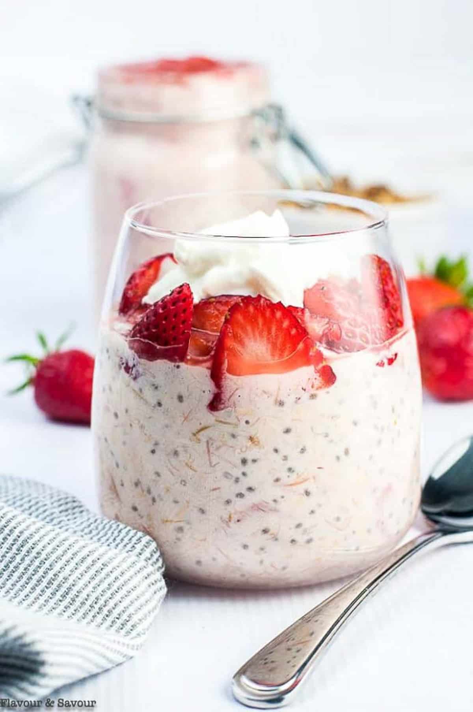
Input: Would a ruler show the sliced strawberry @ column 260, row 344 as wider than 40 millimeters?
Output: nope
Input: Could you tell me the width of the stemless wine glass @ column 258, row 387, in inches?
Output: Roughly 3.6 inches.
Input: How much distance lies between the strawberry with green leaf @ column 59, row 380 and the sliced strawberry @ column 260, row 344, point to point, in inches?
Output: It's about 6.7 inches.
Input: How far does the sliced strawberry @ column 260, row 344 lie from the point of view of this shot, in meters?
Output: Approximately 0.435 meters.
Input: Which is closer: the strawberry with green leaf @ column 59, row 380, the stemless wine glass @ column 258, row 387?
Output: The stemless wine glass is nearer.
